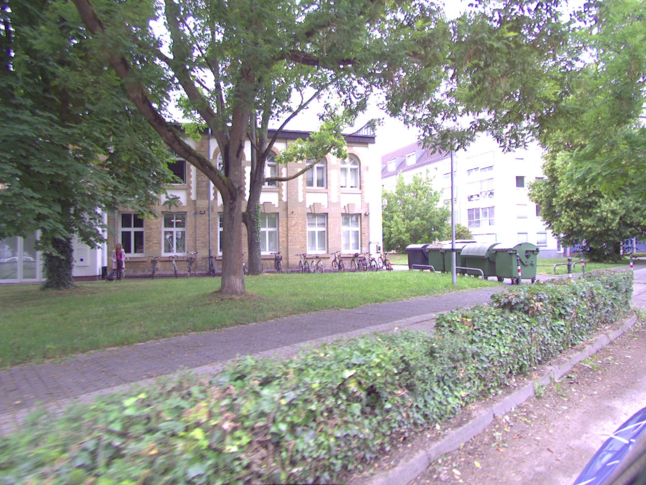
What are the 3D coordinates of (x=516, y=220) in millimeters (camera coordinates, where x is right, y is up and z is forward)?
(21177, 2327, 45185)

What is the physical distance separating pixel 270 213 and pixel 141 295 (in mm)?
12923

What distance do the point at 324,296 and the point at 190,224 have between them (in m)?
13.7

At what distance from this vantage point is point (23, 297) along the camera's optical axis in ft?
35.5

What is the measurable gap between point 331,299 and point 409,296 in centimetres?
216

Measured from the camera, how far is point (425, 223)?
37.8m

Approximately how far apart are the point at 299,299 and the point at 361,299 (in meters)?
1.50

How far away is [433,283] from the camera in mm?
12867

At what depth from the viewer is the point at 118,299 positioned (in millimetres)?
9045

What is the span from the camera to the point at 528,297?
15.5 ft

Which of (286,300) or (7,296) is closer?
(286,300)

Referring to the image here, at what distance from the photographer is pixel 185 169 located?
68.7 feet

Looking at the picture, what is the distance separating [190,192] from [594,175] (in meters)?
18.0

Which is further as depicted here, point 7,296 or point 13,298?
point 7,296

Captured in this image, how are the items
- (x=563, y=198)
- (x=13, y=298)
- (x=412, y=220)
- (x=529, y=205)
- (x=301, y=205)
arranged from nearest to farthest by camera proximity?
1. (x=13, y=298)
2. (x=301, y=205)
3. (x=563, y=198)
4. (x=412, y=220)
5. (x=529, y=205)

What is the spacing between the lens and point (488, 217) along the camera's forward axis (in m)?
47.7

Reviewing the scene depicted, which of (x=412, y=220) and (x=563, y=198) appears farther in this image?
(x=412, y=220)

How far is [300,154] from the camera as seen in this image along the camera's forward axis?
18666 mm

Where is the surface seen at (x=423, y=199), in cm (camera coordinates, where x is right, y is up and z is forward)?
(941, 387, 3832)

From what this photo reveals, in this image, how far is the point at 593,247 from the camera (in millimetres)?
30619

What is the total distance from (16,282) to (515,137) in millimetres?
19627

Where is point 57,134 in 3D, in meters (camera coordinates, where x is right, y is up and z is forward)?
(-5.97, 2.33, 8.68)

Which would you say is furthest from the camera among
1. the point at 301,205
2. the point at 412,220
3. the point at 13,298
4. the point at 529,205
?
the point at 529,205
